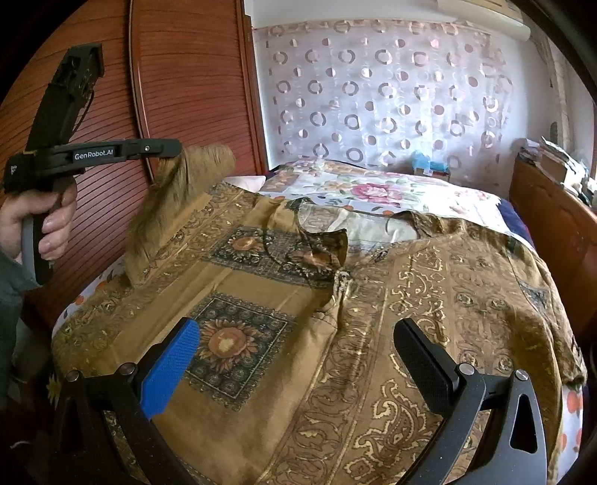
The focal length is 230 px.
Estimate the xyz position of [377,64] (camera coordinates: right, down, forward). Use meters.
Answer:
(0.638, -1.492, 1.265)

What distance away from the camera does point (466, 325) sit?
6.27 inches

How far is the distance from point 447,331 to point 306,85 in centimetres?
210.7

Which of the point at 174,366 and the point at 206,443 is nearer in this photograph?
the point at 174,366

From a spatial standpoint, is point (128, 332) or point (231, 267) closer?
point (128, 332)

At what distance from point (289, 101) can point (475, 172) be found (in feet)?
5.735

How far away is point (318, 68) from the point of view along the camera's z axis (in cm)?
146.8

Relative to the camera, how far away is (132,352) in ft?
0.539

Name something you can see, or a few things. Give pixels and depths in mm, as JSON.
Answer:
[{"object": "wooden panel wall", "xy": [178, 93], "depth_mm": 666}, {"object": "brown-gold patterned shirt", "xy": [373, 298], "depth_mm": 201}]

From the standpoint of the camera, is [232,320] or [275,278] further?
[275,278]

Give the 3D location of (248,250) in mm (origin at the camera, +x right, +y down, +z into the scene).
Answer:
(-59, -4, 282)

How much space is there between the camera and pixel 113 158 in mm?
111

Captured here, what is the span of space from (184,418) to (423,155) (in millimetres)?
2048

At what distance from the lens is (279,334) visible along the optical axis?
18.2 centimetres

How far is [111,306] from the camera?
0.701 ft

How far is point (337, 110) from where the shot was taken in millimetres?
1659

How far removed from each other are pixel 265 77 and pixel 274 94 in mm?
207

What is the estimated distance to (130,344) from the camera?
0.172 meters
